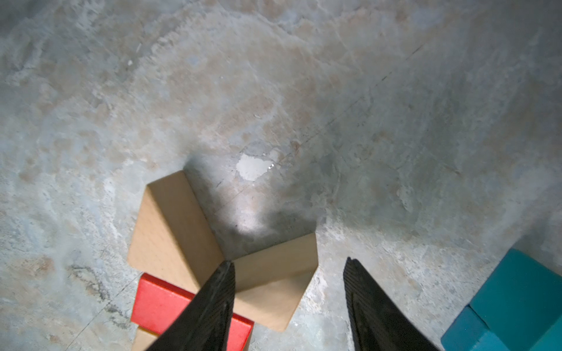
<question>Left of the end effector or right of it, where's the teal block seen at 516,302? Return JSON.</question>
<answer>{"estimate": "right"}</answer>
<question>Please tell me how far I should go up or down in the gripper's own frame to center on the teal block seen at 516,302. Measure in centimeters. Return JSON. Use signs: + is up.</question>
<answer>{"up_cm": -1.4}</answer>
